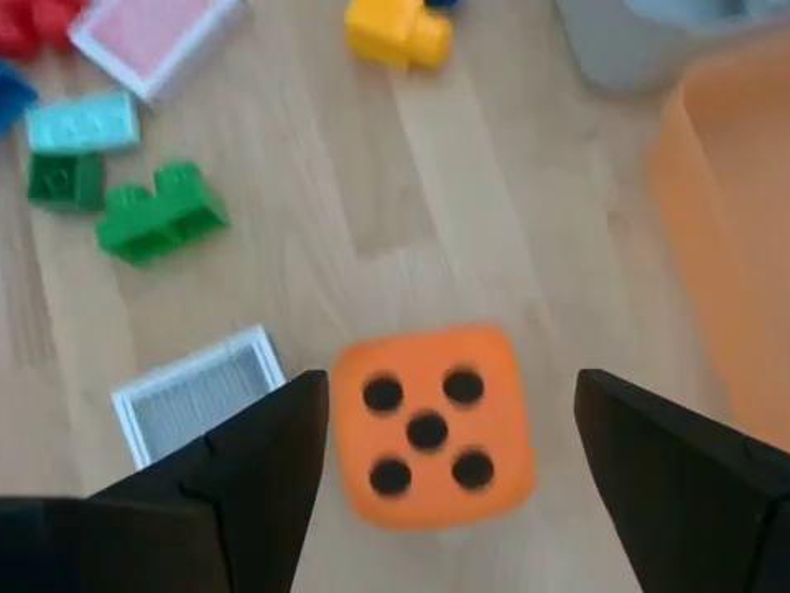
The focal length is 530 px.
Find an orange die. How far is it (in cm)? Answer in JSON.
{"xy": [427, 402], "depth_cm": 21.2}
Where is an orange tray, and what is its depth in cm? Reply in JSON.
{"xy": [785, 158], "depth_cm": 29.4}
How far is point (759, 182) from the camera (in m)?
0.293
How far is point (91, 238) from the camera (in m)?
0.317
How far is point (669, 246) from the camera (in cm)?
29.3
